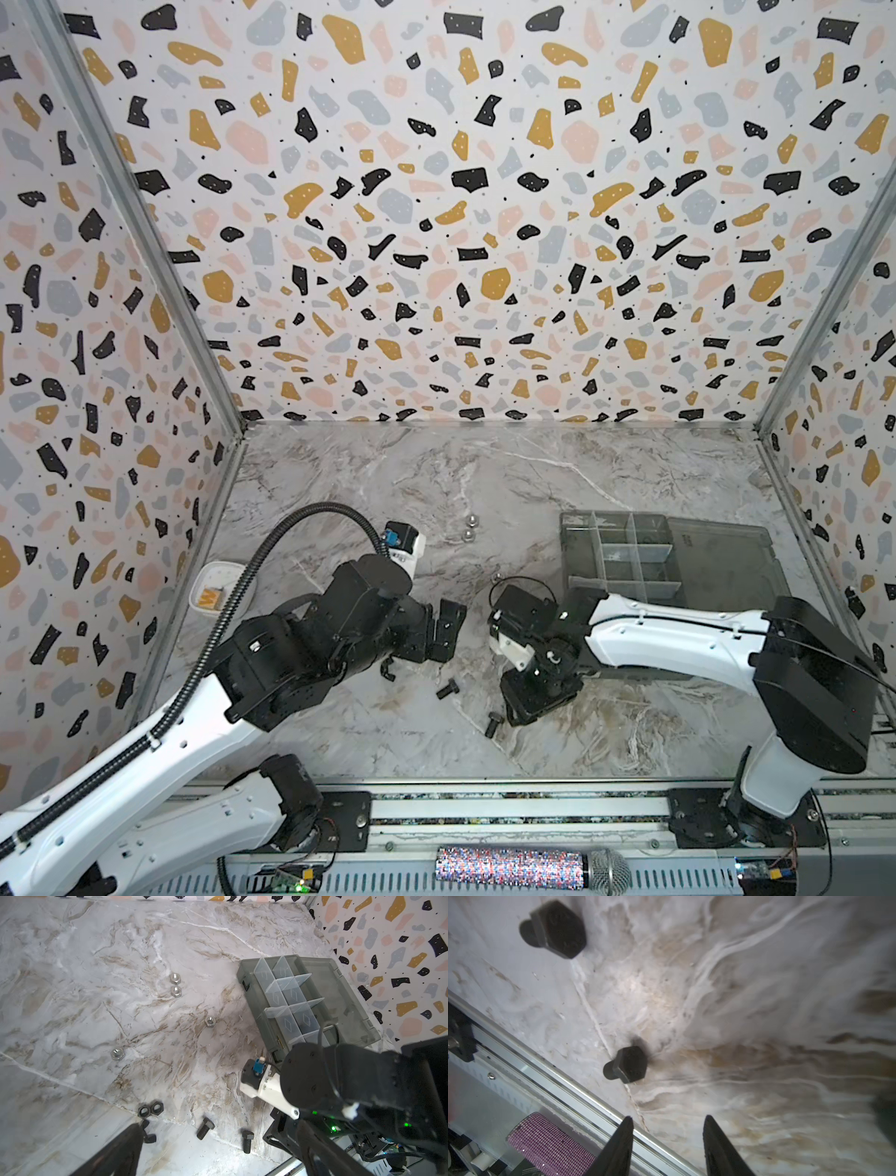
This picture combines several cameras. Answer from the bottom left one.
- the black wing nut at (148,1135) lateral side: Left
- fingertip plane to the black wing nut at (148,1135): 12.2 cm
